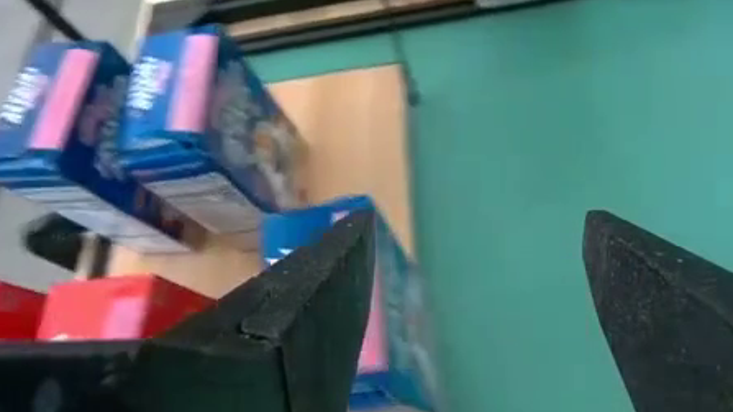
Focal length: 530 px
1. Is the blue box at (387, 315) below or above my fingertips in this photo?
below
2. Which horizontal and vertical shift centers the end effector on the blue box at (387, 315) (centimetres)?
left: 2.6 centimetres, down: 6.5 centimetres
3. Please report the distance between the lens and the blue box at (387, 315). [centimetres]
around 18.4 centimetres
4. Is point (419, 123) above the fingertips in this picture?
yes
